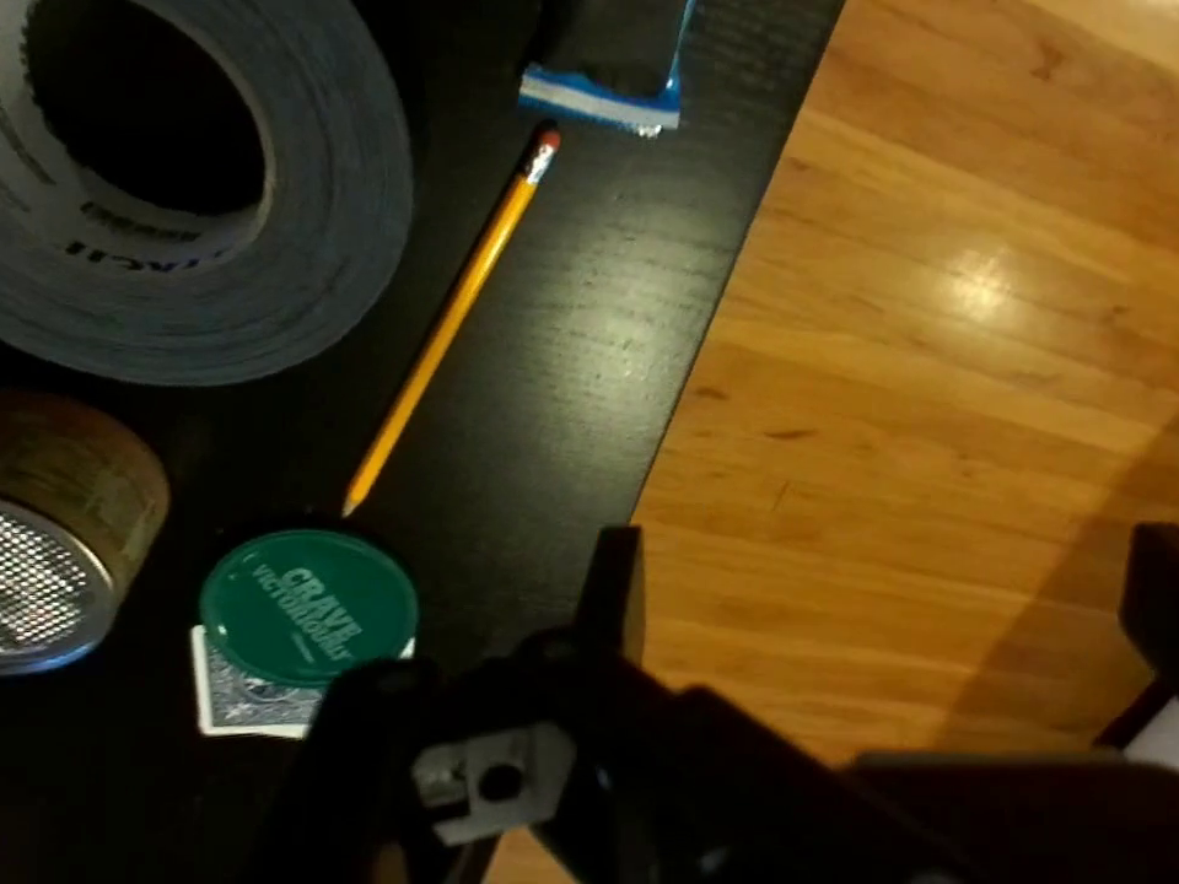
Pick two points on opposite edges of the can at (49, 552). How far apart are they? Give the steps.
Actual size ~ 9.7 cm
Edges: (49, 394), (49, 669)
Size in the image = 669 - 394 = 275 px
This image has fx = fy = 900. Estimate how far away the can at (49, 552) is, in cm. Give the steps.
Depth = focal length * actual size / size in the image = 900 * 9.7 / 275 = 31.7 cm
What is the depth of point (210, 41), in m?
0.232
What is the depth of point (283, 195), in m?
0.257
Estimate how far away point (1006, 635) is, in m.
1.651
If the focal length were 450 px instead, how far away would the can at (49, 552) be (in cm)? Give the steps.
Depth = focal length * actual size / size in the image = 450 * 9.7 / 275 = 15.9 cm
